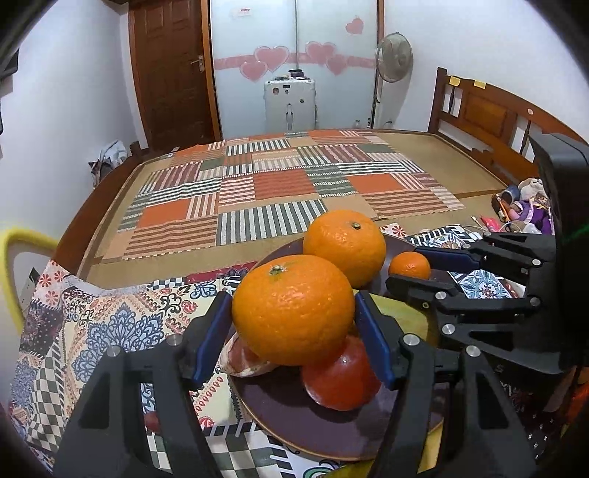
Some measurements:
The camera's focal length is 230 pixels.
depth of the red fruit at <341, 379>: 3.8 in
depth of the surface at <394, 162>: 33.0 in
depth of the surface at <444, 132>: 47.1 in
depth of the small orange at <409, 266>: 6.0 in
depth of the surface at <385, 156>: 34.8 in
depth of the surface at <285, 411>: 4.3 in
